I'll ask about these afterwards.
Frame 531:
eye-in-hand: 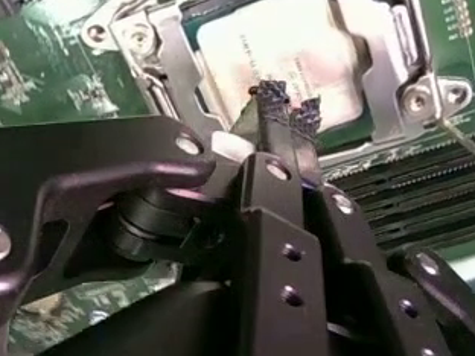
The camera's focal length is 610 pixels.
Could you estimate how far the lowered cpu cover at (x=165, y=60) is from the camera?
17.4 cm
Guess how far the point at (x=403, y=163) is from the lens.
19.5 cm
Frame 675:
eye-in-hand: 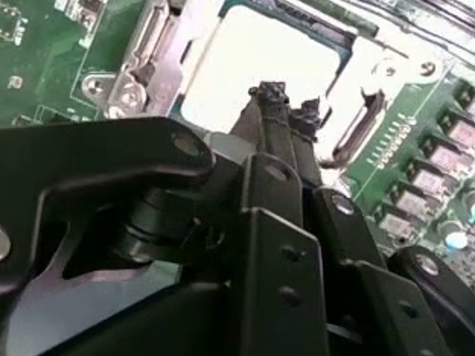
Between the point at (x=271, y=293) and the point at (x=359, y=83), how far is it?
12.5 cm
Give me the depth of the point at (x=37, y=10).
19.0 cm
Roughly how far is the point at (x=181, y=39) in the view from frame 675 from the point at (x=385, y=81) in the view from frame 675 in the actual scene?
6.6 cm
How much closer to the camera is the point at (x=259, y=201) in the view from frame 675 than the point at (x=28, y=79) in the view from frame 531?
7.9 cm
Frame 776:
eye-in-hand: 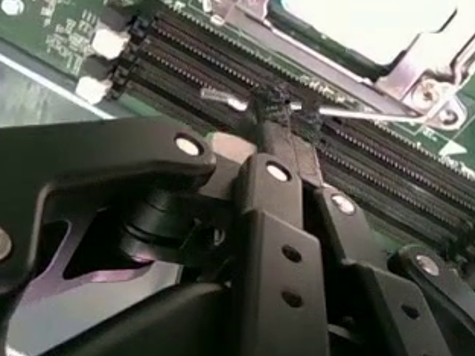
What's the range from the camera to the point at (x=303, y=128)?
15.1 cm
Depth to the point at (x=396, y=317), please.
8.9 cm
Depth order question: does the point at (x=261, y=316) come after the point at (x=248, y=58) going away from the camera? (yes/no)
No
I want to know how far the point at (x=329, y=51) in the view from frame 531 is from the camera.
17.0 cm
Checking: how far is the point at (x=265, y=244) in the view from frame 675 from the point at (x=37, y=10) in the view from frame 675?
13.6 cm
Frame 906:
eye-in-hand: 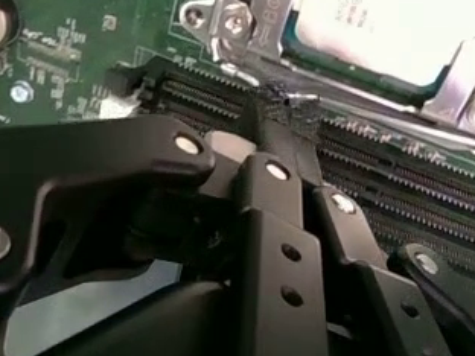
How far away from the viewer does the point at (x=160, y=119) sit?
11.5 cm
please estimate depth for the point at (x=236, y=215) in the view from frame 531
10.5 cm
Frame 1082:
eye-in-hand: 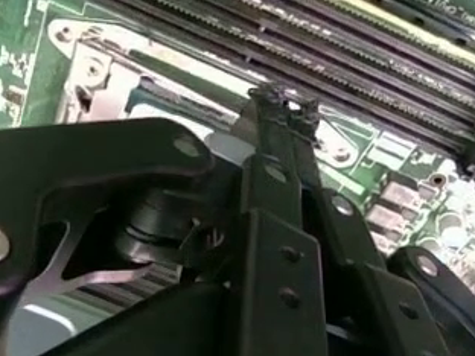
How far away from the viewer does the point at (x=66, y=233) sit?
9.5 cm
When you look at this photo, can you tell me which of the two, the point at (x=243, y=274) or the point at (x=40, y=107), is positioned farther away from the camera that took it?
The point at (x=40, y=107)
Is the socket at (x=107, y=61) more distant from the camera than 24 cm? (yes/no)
No
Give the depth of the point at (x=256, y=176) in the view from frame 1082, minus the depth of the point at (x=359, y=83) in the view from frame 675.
-7.8 cm
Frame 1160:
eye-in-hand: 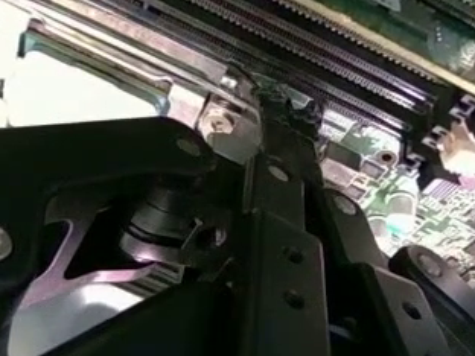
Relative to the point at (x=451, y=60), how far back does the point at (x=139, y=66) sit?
4.9 cm
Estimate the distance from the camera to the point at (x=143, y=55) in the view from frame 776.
20.3 cm
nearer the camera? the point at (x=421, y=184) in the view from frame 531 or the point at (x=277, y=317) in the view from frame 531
The point at (x=277, y=317) in the view from frame 531
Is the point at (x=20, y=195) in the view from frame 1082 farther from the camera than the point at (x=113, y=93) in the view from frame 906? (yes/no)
No
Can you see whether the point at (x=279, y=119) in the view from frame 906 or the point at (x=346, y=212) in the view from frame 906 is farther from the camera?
The point at (x=279, y=119) in the view from frame 906
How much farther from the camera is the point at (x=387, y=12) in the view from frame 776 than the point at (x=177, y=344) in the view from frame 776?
9.5 cm
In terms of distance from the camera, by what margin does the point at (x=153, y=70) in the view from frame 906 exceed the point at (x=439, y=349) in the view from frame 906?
8.6 cm
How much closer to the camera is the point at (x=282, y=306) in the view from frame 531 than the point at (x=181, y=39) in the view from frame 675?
10.7 cm
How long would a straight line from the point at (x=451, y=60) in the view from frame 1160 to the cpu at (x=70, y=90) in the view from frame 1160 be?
10.0 cm
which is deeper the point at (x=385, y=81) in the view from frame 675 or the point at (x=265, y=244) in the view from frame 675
The point at (x=385, y=81) in the view from frame 675
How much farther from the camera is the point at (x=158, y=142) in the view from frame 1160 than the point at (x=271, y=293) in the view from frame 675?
2.9 cm
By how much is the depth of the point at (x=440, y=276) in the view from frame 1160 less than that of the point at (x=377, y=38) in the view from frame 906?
3.0 cm
